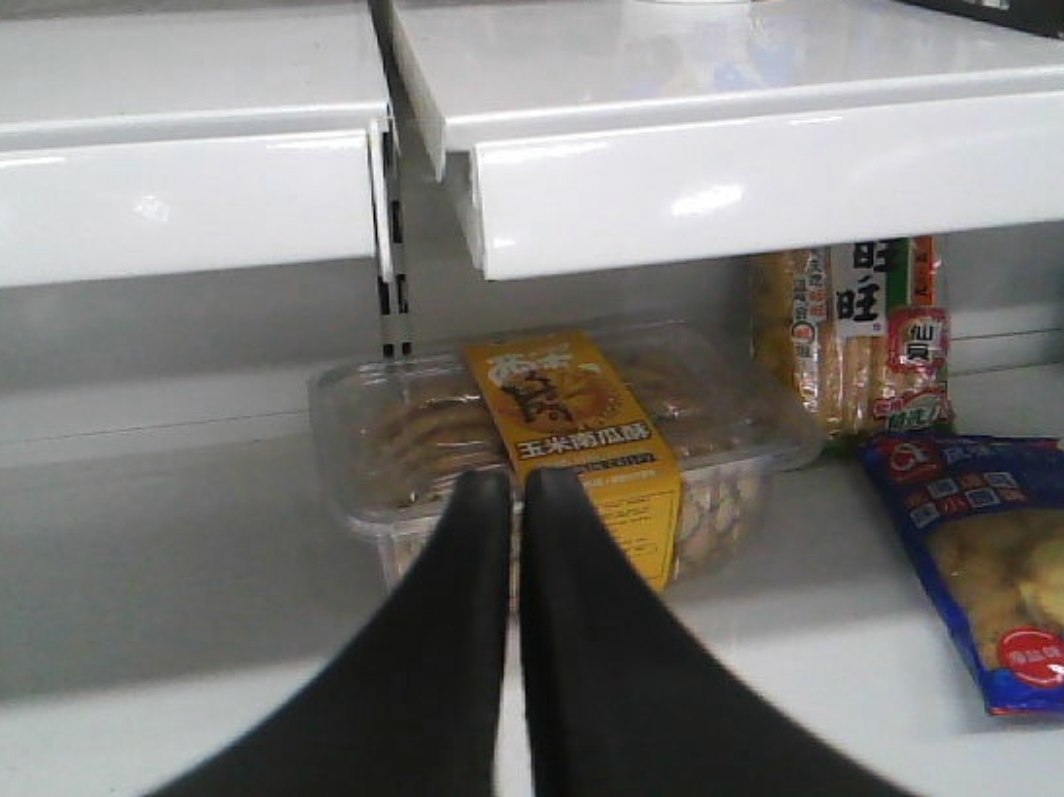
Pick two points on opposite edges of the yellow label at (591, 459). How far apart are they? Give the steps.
True span ≈ 15.1 cm
Edges: (510, 343), (670, 573)
Span in pixels = √((670 − 510)² + (573 − 343)²) = 280 px
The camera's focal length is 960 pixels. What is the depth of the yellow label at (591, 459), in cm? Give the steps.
Depth = focal length × true span ÷ span in pixels = 960 × 15.1 ÷ 280 = 51.8 cm
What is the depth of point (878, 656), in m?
0.451
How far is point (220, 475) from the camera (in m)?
0.601
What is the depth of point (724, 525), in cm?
48.4
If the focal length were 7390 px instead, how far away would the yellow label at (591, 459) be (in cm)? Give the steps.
Depth = focal length × true span ÷ span in pixels = 7390 × 15.1 ÷ 280 = 398.5 cm
